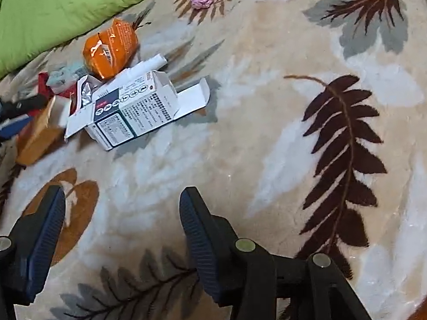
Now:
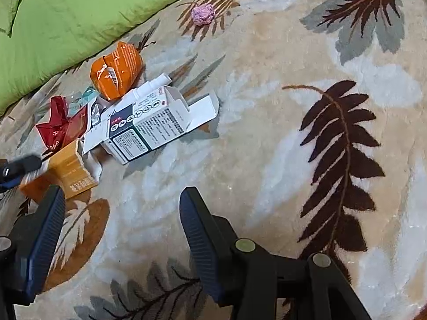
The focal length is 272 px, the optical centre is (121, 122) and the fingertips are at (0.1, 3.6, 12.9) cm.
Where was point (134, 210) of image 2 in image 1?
[125, 194]
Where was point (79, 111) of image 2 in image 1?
[68, 89]
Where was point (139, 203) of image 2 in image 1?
[130, 187]
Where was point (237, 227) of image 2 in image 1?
[236, 221]
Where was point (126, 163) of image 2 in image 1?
[111, 149]
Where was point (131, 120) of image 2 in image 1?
[117, 105]
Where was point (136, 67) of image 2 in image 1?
[131, 46]
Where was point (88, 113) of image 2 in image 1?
[77, 92]
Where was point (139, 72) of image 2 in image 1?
[134, 52]
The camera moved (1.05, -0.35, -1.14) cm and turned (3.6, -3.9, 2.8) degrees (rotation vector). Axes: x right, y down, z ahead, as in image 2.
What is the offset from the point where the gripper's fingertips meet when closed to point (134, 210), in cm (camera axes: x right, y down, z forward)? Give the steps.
In image 1: (125, 194)
Lens distortion: small
Corrected for the turn = (125, 194) rotated by (-3.6, 3.9, -2.8) degrees = (148, 212)
Shift in x = 148 - 134 = 14 px
Pixels from centre = 148 - 121 = 27 px
Depth = (focal length · move right - pixels from centre · move ahead) / shift = (272 · 1.05 - 27 · (-1.14)) / 14 = (285.6 - (-30.78)) / 14 = 316.38 / 14 = 22.6 cm
Right of the camera ≈ 1.1 cm
Down from the camera ≈ 7.6 cm
Offset = (right, down, depth) - fingertips = (1.1, 7.6, 22.6) - (0.1, 3.6, 12.9) = (1.0, 4.0, 9.7) cm
Would closing now pinch that exact spot? no
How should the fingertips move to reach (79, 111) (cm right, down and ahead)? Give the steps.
In image 1: (68, 89)
Lens distortion: small
Corrected for the turn = (68, 89) rotated by (-3.6, 3.9, -2.8) degrees = (86, 109)
Shift in x = 86 - 79 = 7 px, too small to triangulate
Estimated depth ≈ 37.5 cm
Right of the camera = (x - centre x) · depth / focal length = (79 - 121) · 37.5 / 272 = -5.8 cm
Down from the camera = (y - centre y) · depth / focal length = (111 - 122) · 37.5 / 272 = -1.5 cm
Offset = (right, down, depth) - fingertips = (-5.8, -1.5, 37.5) - (0.1, 3.6, 12.9) = (-5.9, -5.1, 24.6) cm
Would closing now pinch that exact spot? no
